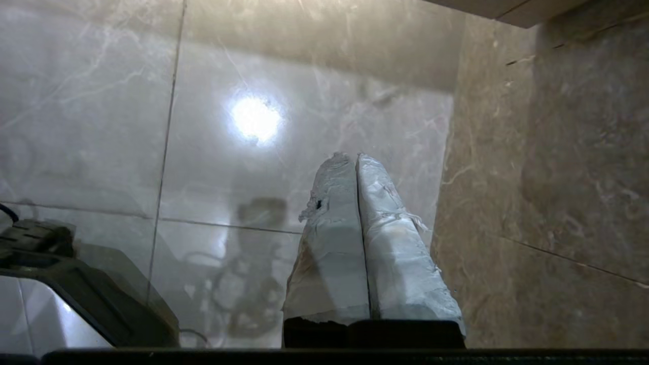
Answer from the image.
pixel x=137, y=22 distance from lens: 57 cm
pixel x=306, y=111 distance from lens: 65 cm
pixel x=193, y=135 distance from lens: 61 cm
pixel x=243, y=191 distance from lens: 64 cm
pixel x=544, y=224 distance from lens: 46 cm
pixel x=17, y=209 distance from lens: 56 cm
